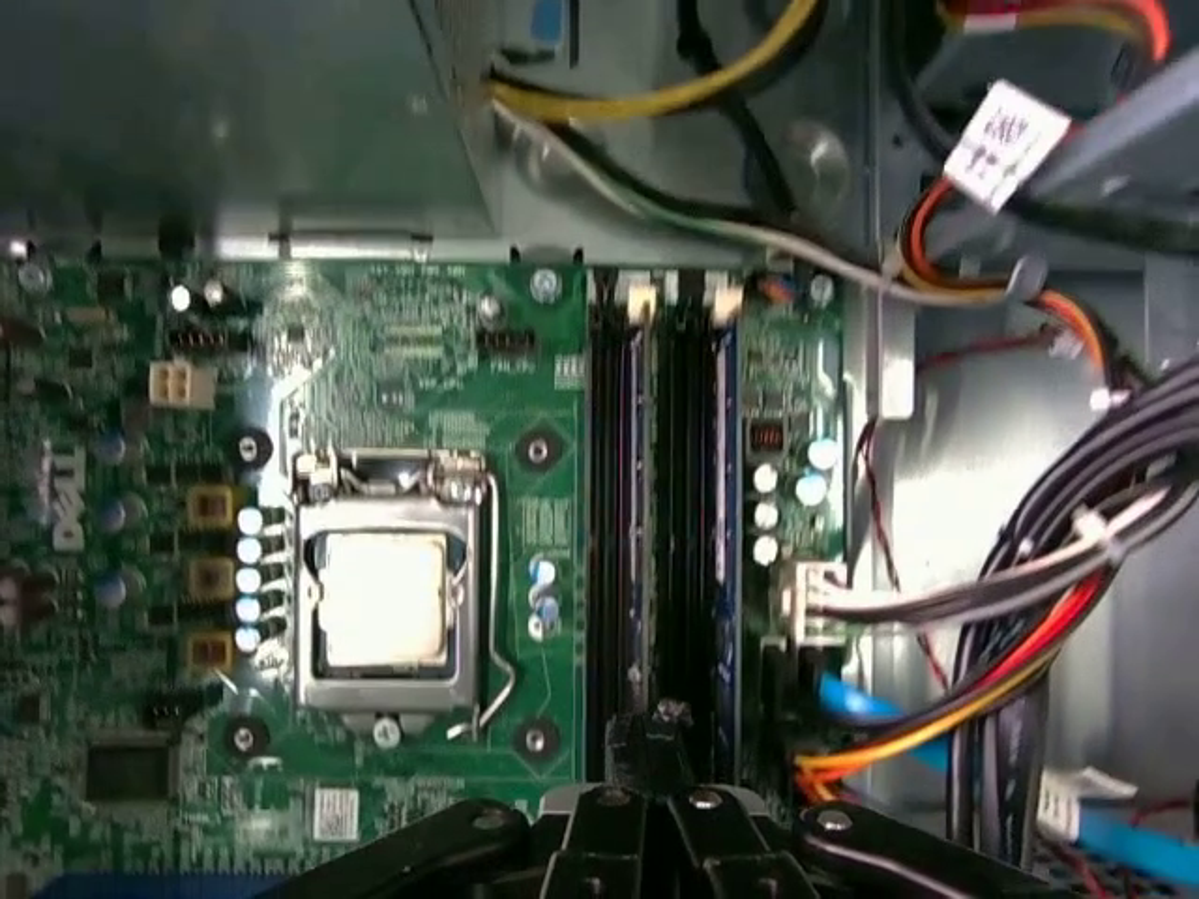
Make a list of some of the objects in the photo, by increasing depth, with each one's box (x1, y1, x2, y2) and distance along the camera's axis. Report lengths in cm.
black cable bundle: [948, 358, 1199, 863], 14.0 cm
yellow cable: [796, 654, 1057, 772], 15.3 cm
blue cable: [819, 676, 1199, 888], 15.7 cm
yellow cable: [489, 0, 819, 124], 17.7 cm
green motherboard: [0, 257, 845, 899], 18.7 cm
silver CPU processor: [292, 450, 495, 715], 18.7 cm

